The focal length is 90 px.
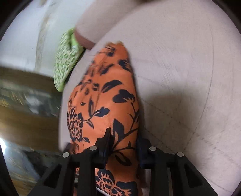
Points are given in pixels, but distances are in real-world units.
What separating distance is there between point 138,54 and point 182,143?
182 millimetres

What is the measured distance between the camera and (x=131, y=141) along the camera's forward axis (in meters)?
0.097

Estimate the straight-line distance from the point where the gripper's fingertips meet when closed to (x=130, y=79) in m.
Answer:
0.076

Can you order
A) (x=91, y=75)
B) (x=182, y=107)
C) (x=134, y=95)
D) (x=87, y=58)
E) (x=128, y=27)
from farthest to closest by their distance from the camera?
(x=87, y=58), (x=128, y=27), (x=91, y=75), (x=134, y=95), (x=182, y=107)

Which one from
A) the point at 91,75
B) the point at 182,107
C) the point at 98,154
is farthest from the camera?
the point at 91,75

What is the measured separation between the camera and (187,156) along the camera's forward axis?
7.4 centimetres

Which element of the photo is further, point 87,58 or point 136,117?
point 87,58

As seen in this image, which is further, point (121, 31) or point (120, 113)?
point (121, 31)

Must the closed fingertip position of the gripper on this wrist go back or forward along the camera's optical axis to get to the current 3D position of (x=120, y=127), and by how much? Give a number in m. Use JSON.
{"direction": "back", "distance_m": 0.029}

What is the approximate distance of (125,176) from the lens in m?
0.083

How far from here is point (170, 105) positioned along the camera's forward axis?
107mm

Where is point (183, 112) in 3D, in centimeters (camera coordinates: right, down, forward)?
(7.2, 0.8, 9.2)

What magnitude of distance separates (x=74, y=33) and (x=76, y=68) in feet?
0.871

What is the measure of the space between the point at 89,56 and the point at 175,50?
0.478 metres

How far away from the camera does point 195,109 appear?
81mm

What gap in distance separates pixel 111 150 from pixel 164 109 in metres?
0.081

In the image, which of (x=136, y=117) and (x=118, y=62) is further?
(x=118, y=62)

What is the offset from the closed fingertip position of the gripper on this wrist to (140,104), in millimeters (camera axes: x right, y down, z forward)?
(28, -38, 10)

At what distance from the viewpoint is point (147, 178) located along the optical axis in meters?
0.093

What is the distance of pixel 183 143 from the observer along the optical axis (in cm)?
8.2

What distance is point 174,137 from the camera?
0.092 m

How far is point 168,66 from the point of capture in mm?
122

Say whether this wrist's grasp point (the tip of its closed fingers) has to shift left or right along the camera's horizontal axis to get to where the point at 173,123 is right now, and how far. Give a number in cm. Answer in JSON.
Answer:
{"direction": "right", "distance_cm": 6.0}

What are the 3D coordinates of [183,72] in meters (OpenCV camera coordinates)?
(0.084, -0.045, 0.102)

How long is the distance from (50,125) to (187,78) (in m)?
1.379

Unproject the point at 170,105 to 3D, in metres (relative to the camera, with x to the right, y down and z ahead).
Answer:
(0.062, -0.001, 0.107)

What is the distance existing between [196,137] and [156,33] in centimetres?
21.6
